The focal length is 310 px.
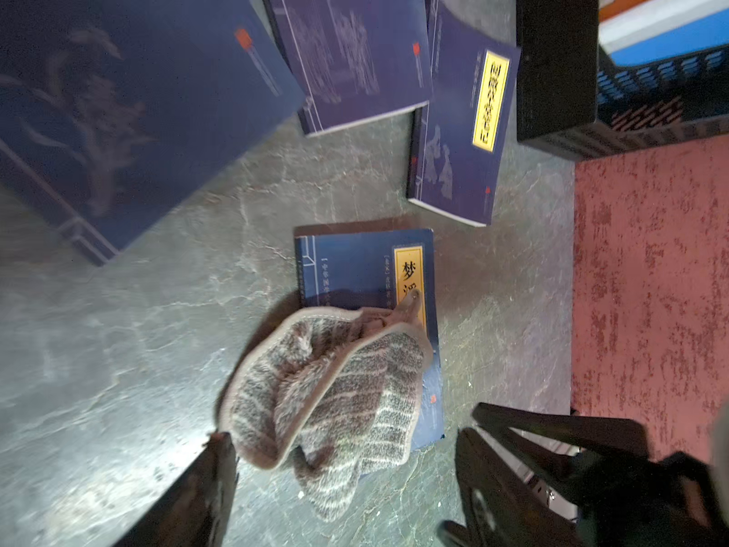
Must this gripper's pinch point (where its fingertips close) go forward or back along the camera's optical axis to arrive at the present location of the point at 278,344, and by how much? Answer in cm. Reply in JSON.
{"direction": "forward", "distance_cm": 10.4}

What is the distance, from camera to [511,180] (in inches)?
17.23

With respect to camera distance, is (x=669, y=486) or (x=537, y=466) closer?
(x=669, y=486)

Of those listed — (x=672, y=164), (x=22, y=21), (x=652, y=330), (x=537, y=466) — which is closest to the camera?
(x=22, y=21)

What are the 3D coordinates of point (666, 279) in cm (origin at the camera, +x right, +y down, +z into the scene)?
(54.2, 0.9, 58.8)

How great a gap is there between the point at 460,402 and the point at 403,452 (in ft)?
0.492

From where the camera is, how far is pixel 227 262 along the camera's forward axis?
18.2cm

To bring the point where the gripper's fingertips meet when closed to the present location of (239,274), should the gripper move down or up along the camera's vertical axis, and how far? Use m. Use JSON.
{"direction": "up", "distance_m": 0.050}

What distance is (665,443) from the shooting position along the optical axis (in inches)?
24.03

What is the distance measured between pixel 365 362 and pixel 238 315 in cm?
9.0

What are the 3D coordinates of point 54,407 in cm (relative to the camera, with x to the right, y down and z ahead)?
(-14.2, 5.7, 13.1)

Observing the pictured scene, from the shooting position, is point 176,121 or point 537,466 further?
point 537,466

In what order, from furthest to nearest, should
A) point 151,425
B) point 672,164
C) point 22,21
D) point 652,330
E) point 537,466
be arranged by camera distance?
point 652,330 → point 672,164 → point 537,466 → point 151,425 → point 22,21

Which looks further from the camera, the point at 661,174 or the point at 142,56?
the point at 661,174

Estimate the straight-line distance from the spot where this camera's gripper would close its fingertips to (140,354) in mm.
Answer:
126

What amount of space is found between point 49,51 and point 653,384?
0.881 metres

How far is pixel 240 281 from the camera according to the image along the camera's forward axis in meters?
0.188

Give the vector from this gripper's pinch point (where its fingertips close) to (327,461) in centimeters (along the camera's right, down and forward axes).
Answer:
(-1.7, 5.7, 9.1)

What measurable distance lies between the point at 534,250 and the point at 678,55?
280mm

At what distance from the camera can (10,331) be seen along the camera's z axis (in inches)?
4.77

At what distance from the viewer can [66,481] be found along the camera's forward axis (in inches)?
5.32

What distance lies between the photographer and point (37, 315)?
0.127 meters

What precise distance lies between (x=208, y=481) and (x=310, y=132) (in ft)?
0.641

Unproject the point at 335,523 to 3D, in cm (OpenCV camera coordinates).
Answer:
(-2.4, 18.8, 24.6)

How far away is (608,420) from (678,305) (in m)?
0.585

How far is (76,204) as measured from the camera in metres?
0.126

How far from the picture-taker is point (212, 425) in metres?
0.179
